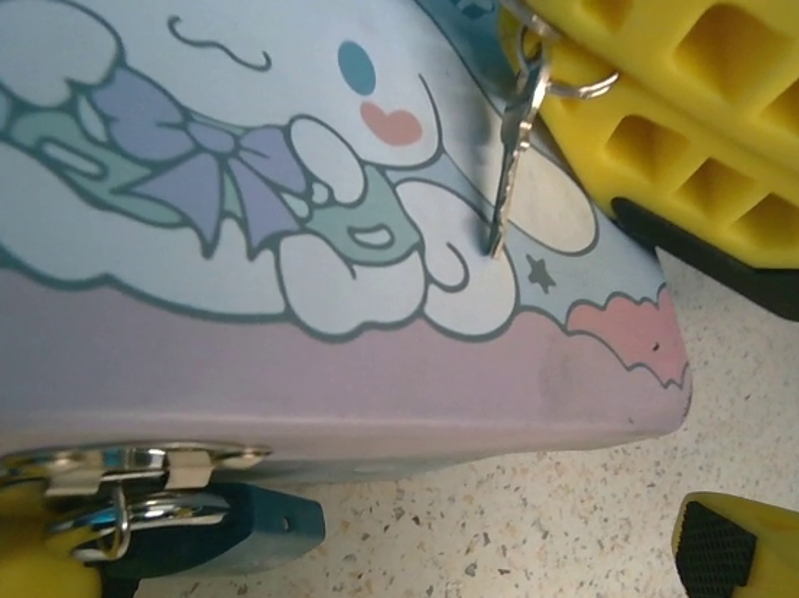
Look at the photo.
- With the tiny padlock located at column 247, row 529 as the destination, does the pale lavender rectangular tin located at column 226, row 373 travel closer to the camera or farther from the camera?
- Farther
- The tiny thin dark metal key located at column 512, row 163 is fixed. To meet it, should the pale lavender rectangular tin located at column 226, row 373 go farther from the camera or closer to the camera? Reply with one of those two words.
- Farther
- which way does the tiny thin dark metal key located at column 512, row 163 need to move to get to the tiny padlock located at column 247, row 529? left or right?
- Left
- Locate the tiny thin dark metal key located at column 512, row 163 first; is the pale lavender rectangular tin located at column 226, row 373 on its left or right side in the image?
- Left
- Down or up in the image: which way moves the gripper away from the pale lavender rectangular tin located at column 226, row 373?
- Down
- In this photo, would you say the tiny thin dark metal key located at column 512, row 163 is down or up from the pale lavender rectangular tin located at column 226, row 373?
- Up
